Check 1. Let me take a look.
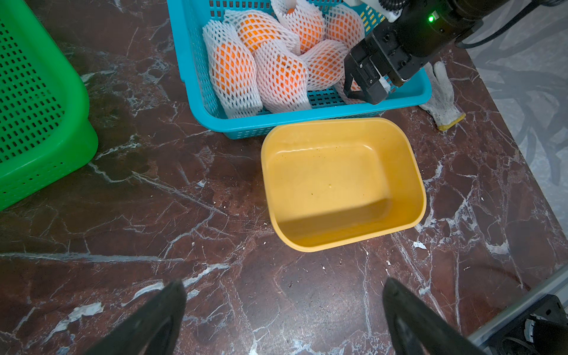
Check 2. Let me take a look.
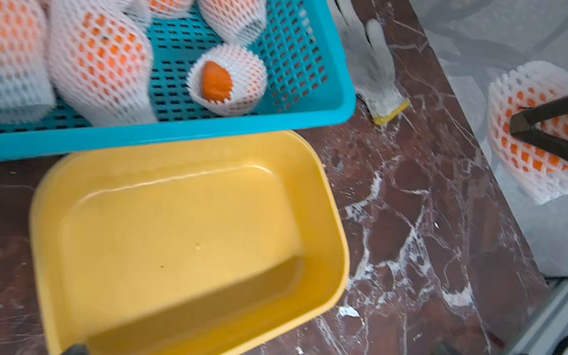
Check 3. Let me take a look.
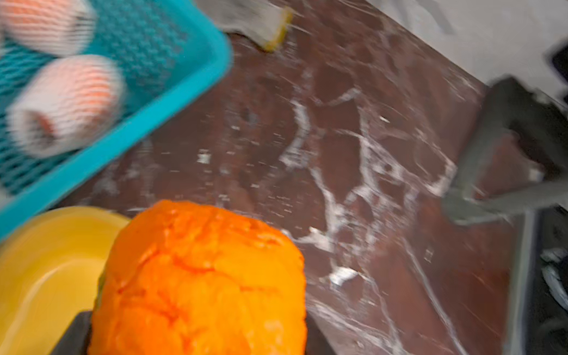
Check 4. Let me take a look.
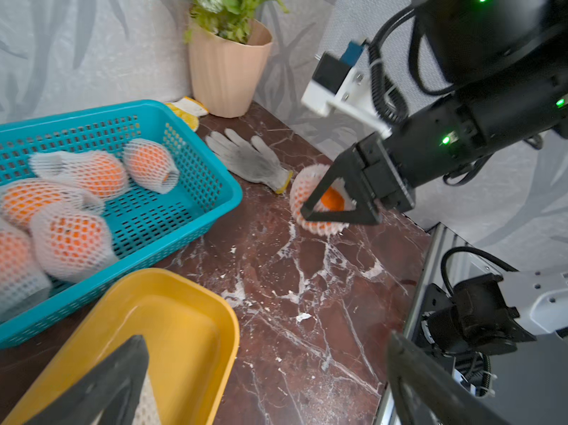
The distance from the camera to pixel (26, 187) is 28.9 cm.
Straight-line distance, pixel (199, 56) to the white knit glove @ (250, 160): 24.1 cm.
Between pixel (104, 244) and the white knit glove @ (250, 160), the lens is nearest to pixel (104, 244).
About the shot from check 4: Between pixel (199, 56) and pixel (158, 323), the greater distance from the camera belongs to pixel (199, 56).
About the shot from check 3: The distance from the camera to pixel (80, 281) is 25.2 cm.
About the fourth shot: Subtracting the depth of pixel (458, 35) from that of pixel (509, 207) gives 43.3 cm.
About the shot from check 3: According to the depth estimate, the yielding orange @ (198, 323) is 7.1 cm from the camera.
